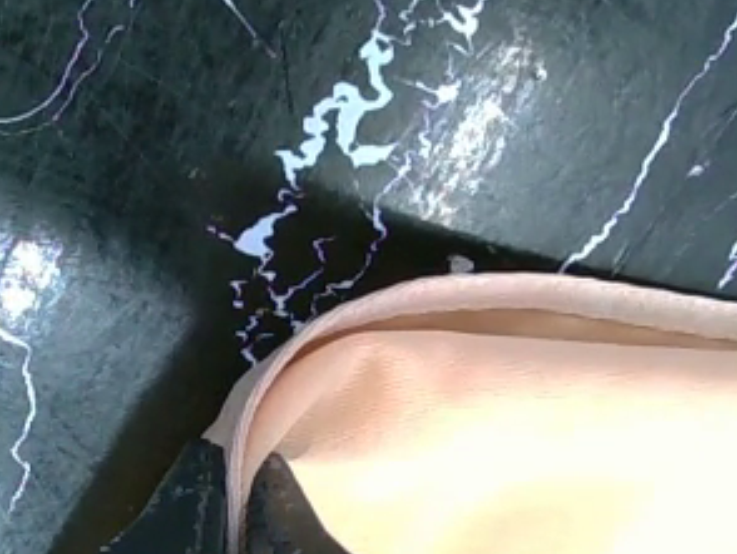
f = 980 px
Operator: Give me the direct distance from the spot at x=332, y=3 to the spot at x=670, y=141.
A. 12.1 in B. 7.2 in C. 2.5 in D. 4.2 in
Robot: C
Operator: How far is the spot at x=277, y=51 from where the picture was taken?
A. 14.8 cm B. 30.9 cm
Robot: A
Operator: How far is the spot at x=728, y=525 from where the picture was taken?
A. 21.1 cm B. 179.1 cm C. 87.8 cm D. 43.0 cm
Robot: A
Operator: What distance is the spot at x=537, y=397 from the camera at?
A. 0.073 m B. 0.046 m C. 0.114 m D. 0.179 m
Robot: D
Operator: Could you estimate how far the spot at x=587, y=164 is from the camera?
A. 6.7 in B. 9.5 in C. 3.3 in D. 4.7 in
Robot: A
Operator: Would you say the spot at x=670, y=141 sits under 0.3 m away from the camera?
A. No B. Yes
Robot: B
